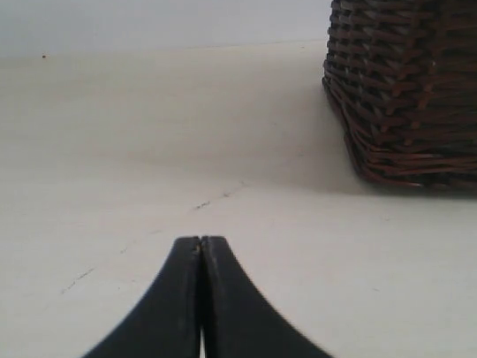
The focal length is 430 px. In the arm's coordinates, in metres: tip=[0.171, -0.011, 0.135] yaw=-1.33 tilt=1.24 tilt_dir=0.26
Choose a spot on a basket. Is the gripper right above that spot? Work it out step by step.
Basket: pixel (410, 76)
Spot straight below the gripper: below the image
Offset right in the image ≈ 0.159 m
Offset up in the image ≈ 0.225 m
Image right, in the arm's axes = (cos(yaw), sin(yaw)) = (cos(-1.33), sin(-1.33)) = (0.238, -0.971)
Image up, in the arm's axes = (-sin(yaw), cos(yaw)) = (0.971, 0.238)
Move = offset right × image right + offset up × image up = 0.159 × (0.238, -0.971) + 0.225 × (0.971, 0.238) = (0.256, -0.101) m
Goal = tip + move = (0.171, -0.011) + (0.256, -0.101) = (0.427, -0.112) m
Length of the move = √(0.256² + (-0.101)²) = 0.275 m
Lined up (within 0.02 m)? 0.275 ≥ 0.02, so no
